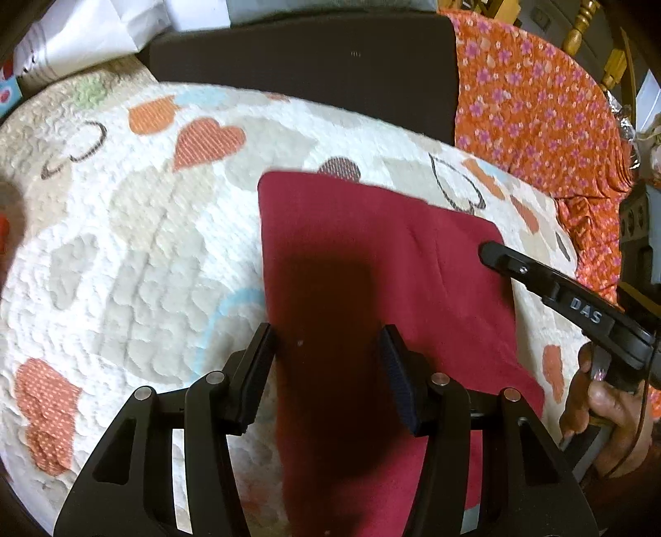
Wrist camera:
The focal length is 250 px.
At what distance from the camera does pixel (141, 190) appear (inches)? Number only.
7.5

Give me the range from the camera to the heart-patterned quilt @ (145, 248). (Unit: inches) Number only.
6.7

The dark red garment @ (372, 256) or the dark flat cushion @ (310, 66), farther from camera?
dark flat cushion

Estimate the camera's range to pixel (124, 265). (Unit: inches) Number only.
6.2

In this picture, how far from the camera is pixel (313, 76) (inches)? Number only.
13.4

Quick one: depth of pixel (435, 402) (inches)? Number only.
2.7

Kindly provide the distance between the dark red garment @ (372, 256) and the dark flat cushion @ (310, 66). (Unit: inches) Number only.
14.7

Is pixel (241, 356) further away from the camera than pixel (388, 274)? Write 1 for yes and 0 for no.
0

